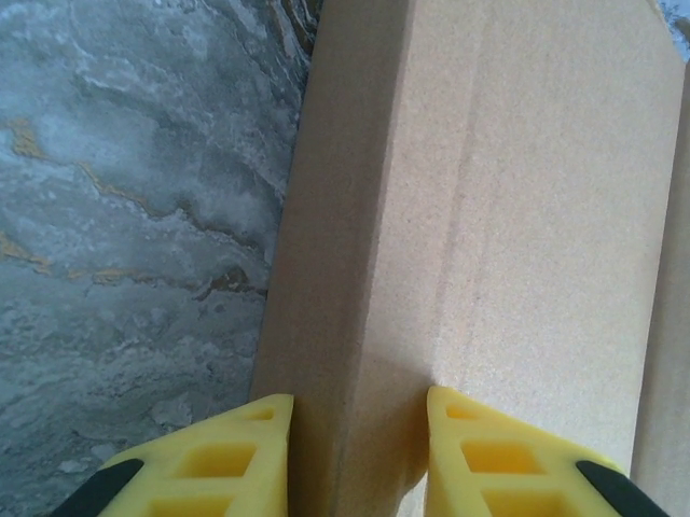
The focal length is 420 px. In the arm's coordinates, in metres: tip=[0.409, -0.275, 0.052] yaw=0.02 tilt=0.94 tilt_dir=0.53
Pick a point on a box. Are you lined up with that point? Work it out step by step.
Box: at (518, 215)
Where the gripper would land if lowered straight down: (356, 418)
Error right in the picture ≈ 0.045 m
Error up in the picture ≈ 0.045 m
Picture right, in the arm's axes = (cos(yaw), sin(yaw)) = (cos(0.02), sin(0.02)) = (1.000, 0.020)
Picture up, in the arm's axes = (-sin(yaw), cos(yaw)) = (-0.020, 1.000)
Move = error right * picture right + error up * picture up = 0.045 * (1.000, 0.020) + 0.045 * (-0.020, 1.000) = (0.044, 0.046) m
Target = tip + move = (0.409, -0.275) + (0.044, 0.046) = (0.453, -0.229) m
Distance to move = sqrt(0.044^2 + 0.046^2) = 0.064 m
Lined up (within 0.02 m)? 0.064 >= 0.02, so no
